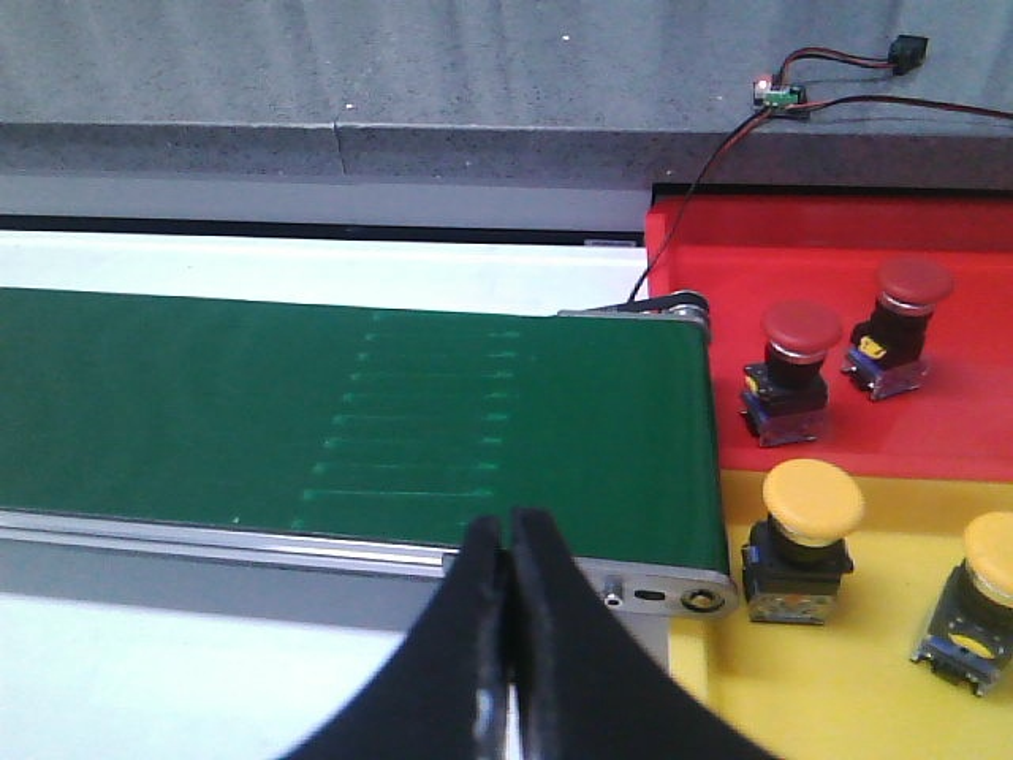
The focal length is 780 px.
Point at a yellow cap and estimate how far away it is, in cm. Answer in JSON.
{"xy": [814, 499], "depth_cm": 31.1}
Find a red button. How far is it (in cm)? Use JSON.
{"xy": [912, 281], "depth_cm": 41.1}
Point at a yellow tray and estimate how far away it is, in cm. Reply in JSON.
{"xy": [834, 689], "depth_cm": 33.1}
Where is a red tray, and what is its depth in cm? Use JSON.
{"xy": [751, 252], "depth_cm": 57.0}
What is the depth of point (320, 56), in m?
0.640
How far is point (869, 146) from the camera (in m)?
0.506
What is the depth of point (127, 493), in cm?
34.0
